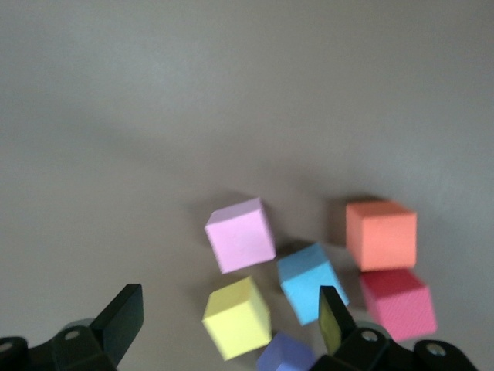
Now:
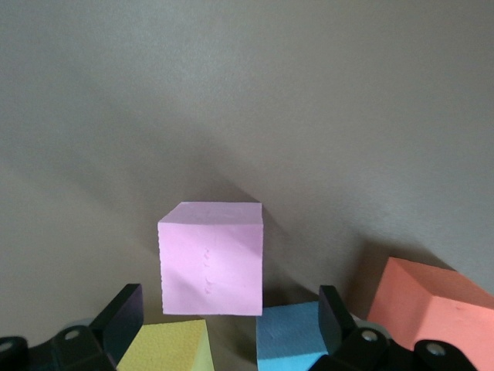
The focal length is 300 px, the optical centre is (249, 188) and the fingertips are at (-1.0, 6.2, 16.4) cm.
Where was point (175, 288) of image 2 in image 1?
[224, 258]
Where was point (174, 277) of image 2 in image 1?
[222, 252]
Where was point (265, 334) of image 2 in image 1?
[284, 270]
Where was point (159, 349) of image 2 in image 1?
[227, 299]
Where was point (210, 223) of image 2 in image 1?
[231, 218]
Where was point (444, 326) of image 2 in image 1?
[375, 233]
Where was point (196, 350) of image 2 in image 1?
[248, 294]
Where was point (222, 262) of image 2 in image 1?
[244, 237]
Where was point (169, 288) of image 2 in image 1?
[221, 259]
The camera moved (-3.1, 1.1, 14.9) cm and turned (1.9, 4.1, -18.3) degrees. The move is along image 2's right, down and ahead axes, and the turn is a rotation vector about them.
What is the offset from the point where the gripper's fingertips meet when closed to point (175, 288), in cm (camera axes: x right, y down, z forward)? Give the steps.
Same point in image 1: (224, 258)
Lens distortion: small
Corrected for the turn = (224, 258) rotated by (-1.9, -4.1, 18.3) degrees = (179, 254)
Disparity in y = 254 − 288 = -34 px
Pixels from centre = 254 − 188 = 66 px
Depth = (focal length × move down − pixels from centre × move ahead) ÷ disparity = (300 × 1.1 − 66 × 14.9) ÷ (-34) = (330 − 983.4) ÷ (-34) = -653.4 ÷ (-34) = 19.2 cm
Right of the camera = (x − centre x) × depth ÷ focal length = (175 − 249) × 19.2 ÷ 300 = -4.7 cm
Down from the camera = (y − centre y) × depth ÷ focal length = (288 − 188) × 19.2 ÷ 300 = 6.4 cm
Offset = (right, down, depth) − fingertips = (-4.7, 6.4, 19.2) − (-1.0, 6.2, 16.4) = (-3.7, 0.2, 2.8) cm
Between the fingers? no
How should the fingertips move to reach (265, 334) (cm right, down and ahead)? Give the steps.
Same point in image 1: (284, 270)
Lens distortion: small
Corrected for the turn = (284, 270) rotated by (-1.9, -4.1, 18.3) degrees = (234, 284)
Disparity in y = 284 − 334 = -50 px
Pixels from centre = 284 − 188 = 96 px
Depth = (focal length × move down − pixels from centre × move ahead) ÷ disparity = (300 × 1.1 − 96 × 14.9) ÷ (-50) = (330 − 1430.4) ÷ (-50) = -1100.4 ÷ (-50) = 22.0 cm
Right of the camera = (x − centre x) × depth ÷ focal length = (265 − 249) × 22.0 ÷ 300 = 1.2 cm
Down from the camera = (y − centre y) × depth ÷ focal length = (334 − 188) × 22.0 ÷ 300 = 10.7 cm
Offset = (right, down, depth) − fingertips = (1.2, 10.7, 22.0) − (-1.0, 6.2, 16.4) = (2.2, 4.5, 5.6) cm
Between the fingers? no
